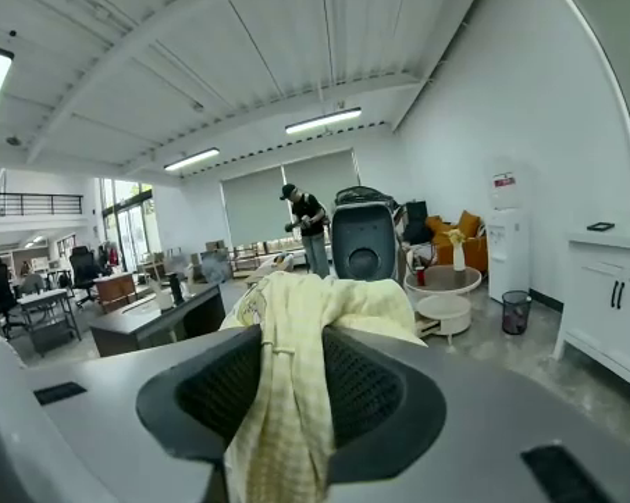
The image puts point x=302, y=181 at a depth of 14.3 ft.
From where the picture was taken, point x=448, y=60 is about 5.5 ft away.
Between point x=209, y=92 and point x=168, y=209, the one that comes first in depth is point x=209, y=92.
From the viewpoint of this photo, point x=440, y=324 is 4.8 ft away.
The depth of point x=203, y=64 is 4.8 ft.
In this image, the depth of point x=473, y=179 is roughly 6.9 ft.
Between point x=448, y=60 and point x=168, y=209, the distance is 20.6 ft.
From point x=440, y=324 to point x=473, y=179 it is 5.9 ft.
